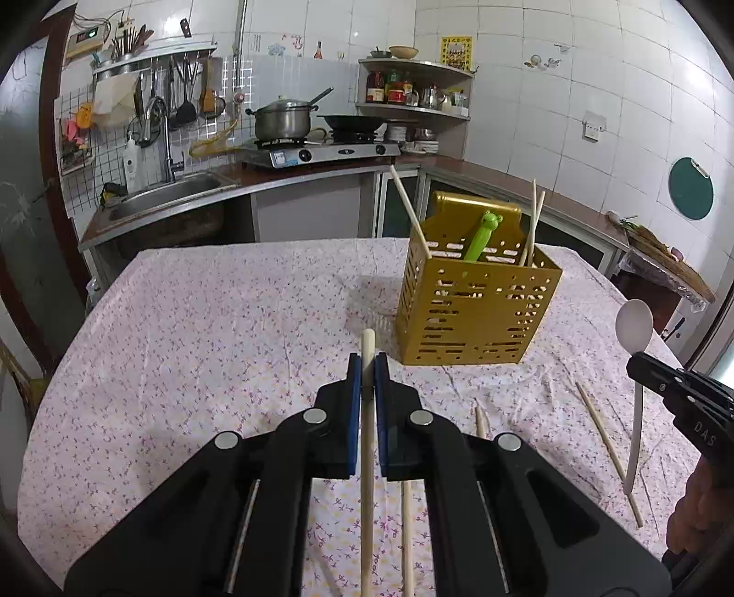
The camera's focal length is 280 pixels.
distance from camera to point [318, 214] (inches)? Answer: 45.6 inches
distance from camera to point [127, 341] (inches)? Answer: 10.3 inches
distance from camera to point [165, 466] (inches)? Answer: 6.5 inches
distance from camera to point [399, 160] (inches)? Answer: 53.0 inches
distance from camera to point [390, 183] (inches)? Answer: 50.7 inches
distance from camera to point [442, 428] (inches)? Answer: 2.9 inches
